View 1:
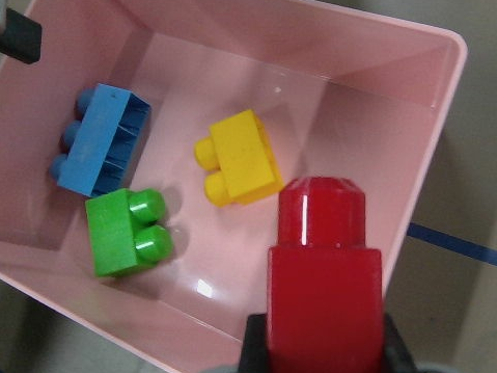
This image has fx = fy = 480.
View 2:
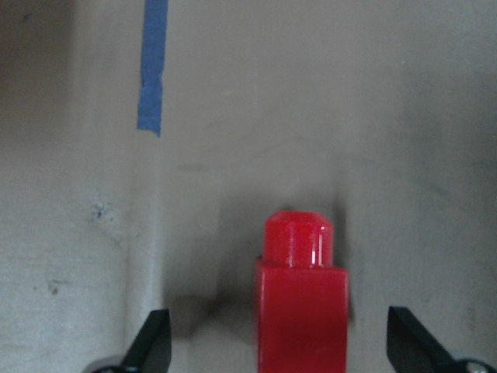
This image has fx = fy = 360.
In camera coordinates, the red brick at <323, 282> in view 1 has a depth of 13.1cm.
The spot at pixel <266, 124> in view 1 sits 40.6cm from the camera.
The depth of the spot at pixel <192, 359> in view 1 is 30.5cm.
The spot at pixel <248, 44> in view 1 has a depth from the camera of 40.0cm.
